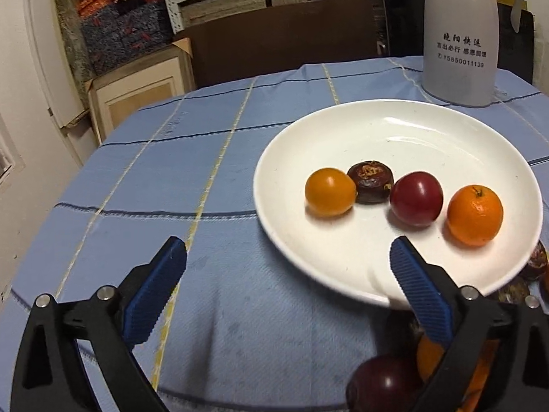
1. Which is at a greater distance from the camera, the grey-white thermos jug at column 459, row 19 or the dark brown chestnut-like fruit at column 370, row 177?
the grey-white thermos jug
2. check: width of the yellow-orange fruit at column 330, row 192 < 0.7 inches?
no
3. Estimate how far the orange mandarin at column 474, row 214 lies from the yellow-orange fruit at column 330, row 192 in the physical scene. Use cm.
10.5 centimetres
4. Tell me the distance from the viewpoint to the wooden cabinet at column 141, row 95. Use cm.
104.2 centimetres
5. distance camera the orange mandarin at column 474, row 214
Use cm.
13.4 centimetres
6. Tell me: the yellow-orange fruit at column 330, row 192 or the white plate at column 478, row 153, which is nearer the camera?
the yellow-orange fruit
